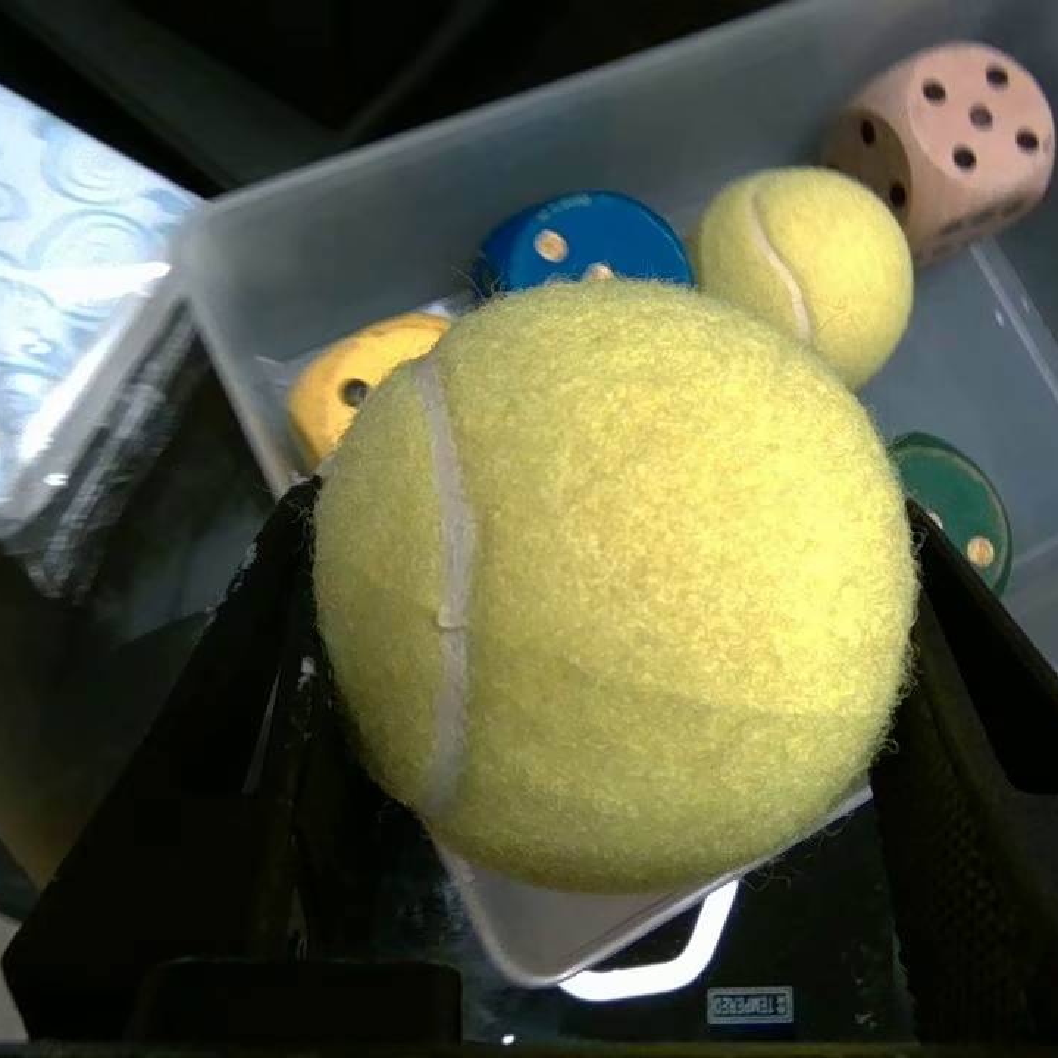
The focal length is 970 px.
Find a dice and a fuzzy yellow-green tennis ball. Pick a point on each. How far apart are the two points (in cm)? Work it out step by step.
Dice: pixel (944, 127), depth ≈ 26.2 cm
Fuzzy yellow-green tennis ball: pixel (800, 247), depth ≈ 24.0 cm
Offset across the image ≈ 6.2 cm
Depth offset = 26.2 − 24.0 = 2.2 cm
Total distance = √(offset across the image² + depth offset²) = √(6.2² + 2.2²) = 6.6 cm
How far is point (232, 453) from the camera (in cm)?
27.6
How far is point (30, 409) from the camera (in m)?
0.24
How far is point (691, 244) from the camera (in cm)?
25.9
